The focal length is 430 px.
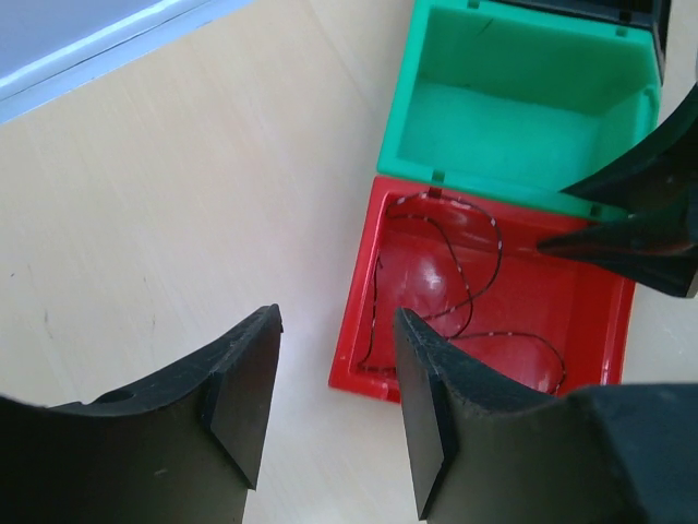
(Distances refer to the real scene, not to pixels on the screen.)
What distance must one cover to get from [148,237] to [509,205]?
0.822 ft

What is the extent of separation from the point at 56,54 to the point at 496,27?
33.5 centimetres

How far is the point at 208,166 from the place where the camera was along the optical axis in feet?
1.054

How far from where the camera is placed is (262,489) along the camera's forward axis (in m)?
0.287

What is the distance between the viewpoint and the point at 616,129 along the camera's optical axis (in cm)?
28.7

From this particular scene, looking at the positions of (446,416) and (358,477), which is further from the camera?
(358,477)

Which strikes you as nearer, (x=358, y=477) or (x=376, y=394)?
(x=376, y=394)

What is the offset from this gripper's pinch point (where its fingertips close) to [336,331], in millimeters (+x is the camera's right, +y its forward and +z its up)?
(-5, 153, -28)

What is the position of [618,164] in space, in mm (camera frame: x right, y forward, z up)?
(133, 210, 52)

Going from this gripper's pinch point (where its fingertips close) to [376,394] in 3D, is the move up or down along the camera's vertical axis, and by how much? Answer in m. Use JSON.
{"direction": "down", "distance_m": 0.050}

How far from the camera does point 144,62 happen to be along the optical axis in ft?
1.099

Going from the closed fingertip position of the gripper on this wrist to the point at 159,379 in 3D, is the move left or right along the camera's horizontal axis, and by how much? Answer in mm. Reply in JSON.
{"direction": "left", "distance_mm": 32}

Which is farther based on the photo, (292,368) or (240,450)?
(292,368)

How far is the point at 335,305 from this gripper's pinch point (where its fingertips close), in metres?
0.156

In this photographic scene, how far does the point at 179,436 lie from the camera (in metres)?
0.065

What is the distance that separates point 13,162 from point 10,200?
3.0 cm

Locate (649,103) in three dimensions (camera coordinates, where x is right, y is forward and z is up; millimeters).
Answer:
(190, 270, 105)

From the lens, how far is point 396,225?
0.954 ft

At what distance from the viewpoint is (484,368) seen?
3.53 inches

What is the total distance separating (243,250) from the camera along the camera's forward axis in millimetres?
311

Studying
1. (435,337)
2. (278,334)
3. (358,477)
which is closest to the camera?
(435,337)

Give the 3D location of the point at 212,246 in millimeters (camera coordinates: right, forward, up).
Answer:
(-103, 312, 16)

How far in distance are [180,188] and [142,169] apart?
0.111 feet

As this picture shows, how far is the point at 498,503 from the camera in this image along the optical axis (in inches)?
2.15

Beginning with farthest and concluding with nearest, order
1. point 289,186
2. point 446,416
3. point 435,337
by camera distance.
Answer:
point 289,186 > point 435,337 > point 446,416

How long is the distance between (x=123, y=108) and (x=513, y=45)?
0.287 m

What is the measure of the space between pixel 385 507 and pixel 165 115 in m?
0.328
